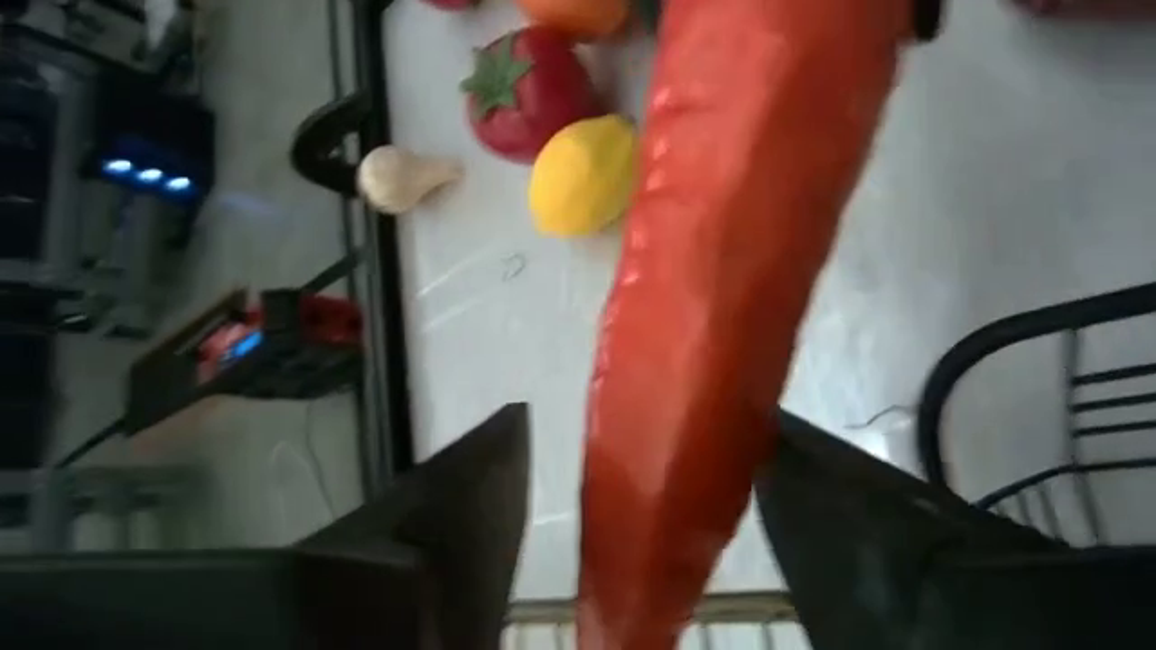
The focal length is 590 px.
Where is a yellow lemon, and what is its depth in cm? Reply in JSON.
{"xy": [584, 165], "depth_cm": 28.4}
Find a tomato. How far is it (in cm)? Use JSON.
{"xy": [531, 92], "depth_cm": 29.6}
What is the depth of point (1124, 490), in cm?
18.5
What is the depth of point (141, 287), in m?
2.903
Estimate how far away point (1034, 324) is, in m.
0.104
